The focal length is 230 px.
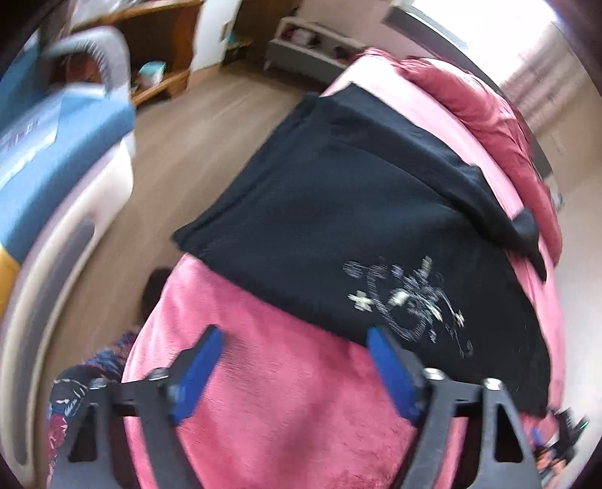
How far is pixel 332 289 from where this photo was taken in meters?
0.141

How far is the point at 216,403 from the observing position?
102 mm

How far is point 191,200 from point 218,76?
3.232ft

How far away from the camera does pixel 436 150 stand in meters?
0.290

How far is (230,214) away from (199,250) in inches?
1.31

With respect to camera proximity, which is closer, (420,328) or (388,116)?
(420,328)

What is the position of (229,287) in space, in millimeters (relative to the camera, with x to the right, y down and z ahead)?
(-39, 16, 135)

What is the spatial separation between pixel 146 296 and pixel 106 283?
135 mm

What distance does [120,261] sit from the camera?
0.505 metres

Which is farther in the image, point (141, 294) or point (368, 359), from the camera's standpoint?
point (141, 294)

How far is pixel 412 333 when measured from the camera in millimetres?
147

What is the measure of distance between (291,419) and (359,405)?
0.153 feet

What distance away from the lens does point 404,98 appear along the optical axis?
0.412 metres

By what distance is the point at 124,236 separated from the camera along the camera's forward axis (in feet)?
1.743

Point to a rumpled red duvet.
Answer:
(481,101)

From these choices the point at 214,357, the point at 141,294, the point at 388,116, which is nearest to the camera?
the point at 214,357

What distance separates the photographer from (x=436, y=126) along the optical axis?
39.9 centimetres

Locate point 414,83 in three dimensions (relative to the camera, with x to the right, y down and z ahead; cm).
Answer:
(49.5, -73.7, 64.5)
